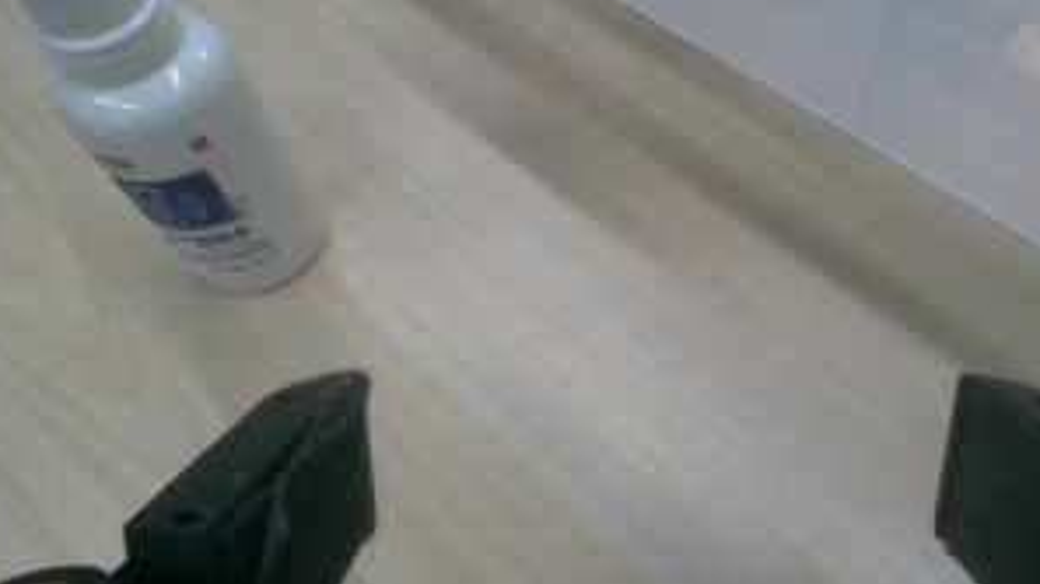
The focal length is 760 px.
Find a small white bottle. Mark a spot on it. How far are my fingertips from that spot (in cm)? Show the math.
Where the fingertips would meet: at (643, 404), depth ≈ 11.2 cm
Small white bottle: at (159, 106), depth ≈ 12.1 cm
Ahead = object depth - fingertip depth = 12.1 - 11.2 = 0.9 cm
Right of the fingertips ≈ -7.7 cm
Down from the fingertips ≈ -4.7 cm
Distance = √(ahead² + right² + down²) = √(0.9² + (-7.7)² + (-4.7)²) = 9.1 cm
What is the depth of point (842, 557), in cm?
13.5
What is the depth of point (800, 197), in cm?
17.0
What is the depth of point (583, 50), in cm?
19.3
